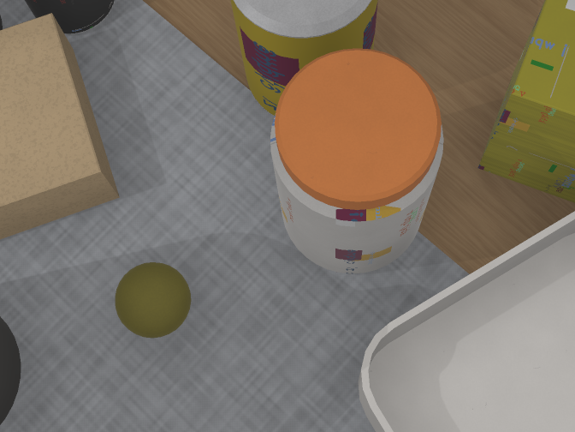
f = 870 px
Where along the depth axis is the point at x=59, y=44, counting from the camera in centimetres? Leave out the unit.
48.1
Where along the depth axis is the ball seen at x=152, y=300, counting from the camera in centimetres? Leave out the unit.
43.9
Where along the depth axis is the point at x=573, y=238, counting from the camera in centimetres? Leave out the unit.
47.5
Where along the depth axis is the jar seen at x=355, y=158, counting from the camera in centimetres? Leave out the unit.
36.9
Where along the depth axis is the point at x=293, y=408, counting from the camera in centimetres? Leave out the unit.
45.8
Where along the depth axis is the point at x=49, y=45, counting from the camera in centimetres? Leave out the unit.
48.1
